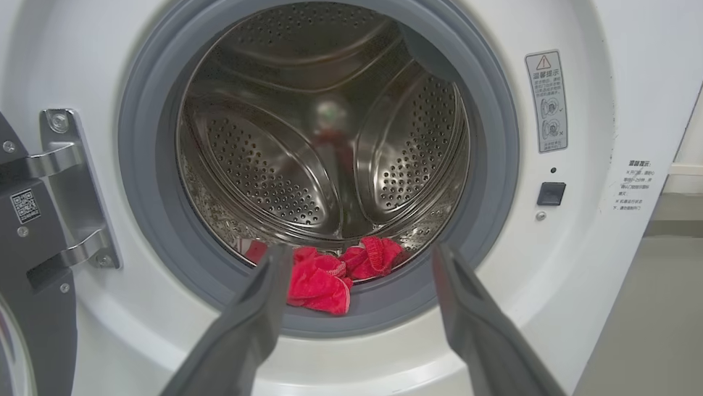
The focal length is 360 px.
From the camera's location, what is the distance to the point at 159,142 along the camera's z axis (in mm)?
281

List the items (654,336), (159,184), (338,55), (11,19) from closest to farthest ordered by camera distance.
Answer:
(11,19) → (159,184) → (338,55) → (654,336)

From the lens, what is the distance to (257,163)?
63.0cm

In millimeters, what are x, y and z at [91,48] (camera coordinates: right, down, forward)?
(-180, -104, 243)

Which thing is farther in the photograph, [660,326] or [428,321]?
[660,326]

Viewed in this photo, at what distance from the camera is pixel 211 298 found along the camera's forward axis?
0.336 meters

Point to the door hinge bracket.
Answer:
[67, 196]

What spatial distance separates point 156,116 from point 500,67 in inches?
10.27

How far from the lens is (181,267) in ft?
1.057

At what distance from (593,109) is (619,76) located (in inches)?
1.15

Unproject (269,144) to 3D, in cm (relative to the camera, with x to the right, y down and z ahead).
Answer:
(-14.2, -9.2, 62.4)

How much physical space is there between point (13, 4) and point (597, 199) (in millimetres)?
450

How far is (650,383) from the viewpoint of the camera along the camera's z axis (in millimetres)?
638

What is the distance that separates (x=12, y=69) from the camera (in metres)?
0.235

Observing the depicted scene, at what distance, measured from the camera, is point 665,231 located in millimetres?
1167

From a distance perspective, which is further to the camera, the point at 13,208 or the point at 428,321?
the point at 428,321

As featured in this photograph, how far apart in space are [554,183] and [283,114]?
440 mm

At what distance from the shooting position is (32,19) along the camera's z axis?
0.225 meters
